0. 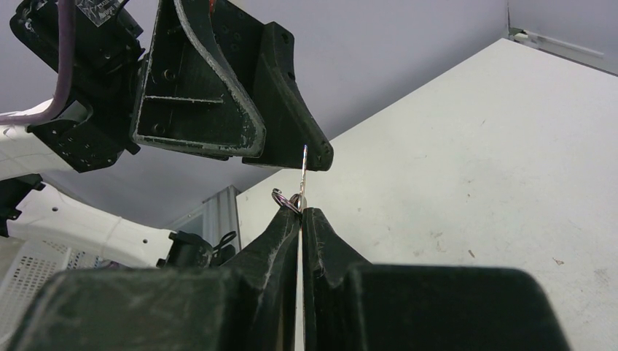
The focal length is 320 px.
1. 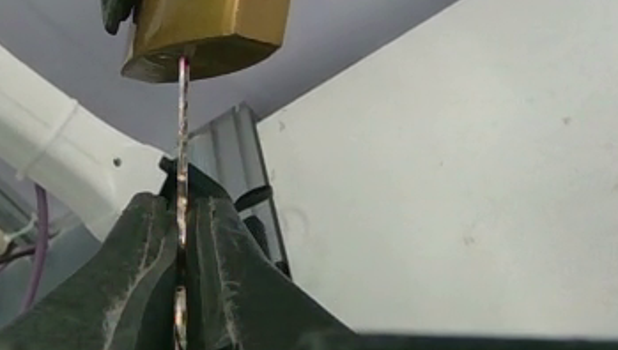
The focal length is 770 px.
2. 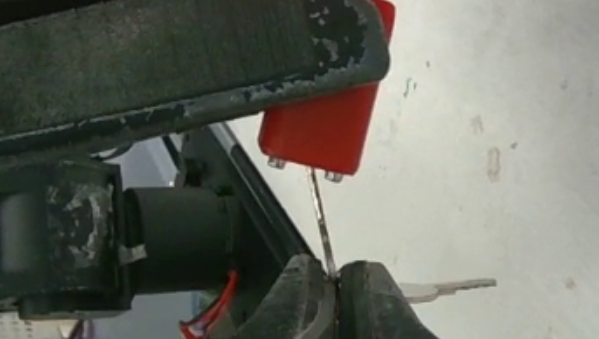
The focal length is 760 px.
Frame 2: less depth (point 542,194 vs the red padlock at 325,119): red padlock at 325,119
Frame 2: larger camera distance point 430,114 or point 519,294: point 430,114
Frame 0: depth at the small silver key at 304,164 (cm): 16.7
